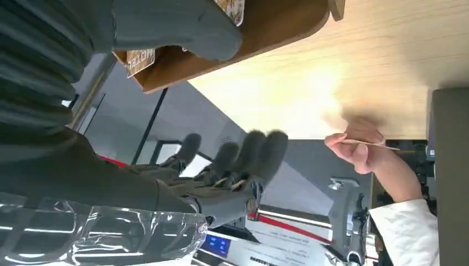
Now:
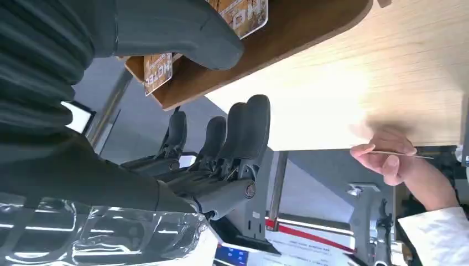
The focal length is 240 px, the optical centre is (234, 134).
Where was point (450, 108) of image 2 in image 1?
[417, 102]
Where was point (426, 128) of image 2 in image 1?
[395, 121]
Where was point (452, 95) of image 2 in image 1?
[419, 89]
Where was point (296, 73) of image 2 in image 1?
[275, 61]
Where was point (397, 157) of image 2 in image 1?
[366, 146]
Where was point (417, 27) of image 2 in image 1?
[386, 20]
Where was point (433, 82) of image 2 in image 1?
[402, 76]
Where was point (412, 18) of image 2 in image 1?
[381, 10]
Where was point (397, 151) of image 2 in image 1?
[366, 140]
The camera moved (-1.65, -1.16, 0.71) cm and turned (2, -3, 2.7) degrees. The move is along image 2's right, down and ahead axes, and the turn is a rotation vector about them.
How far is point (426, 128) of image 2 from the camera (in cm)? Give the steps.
In image 1: (395, 121)
Lens distortion: small
Without the rotation = (395, 121) rotated by (-2, 3, -2.7) degrees = (413, 121)
Parallax in x = 413 - 426 = -13 px
Pixels from centre = 413 - 234 = 179 px
Depth = (focal length * move right - pixels from centre * move ahead) / parallax = (240 * (-1.65) - 179 * 0.71) / (-13) = (-396 - 127.09) / (-13) = -523.09 / (-13) = 40.2 cm
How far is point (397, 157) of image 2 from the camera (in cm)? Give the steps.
In image 1: (366, 146)
Lens distortion: small
Without the rotation = (366, 146) rotated by (-2, 3, -2.7) degrees = (384, 148)
Parallax in x = 384 - 397 = -13 px
Pixels from centre = 384 - 234 = 150 px
Depth = (focal length * move right - pixels from centre * move ahead) / parallax = (240 * (-1.65) - 150 * 0.71) / (-13) = (-396 - 106.5) / (-13) = -502.5 / (-13) = 38.7 cm
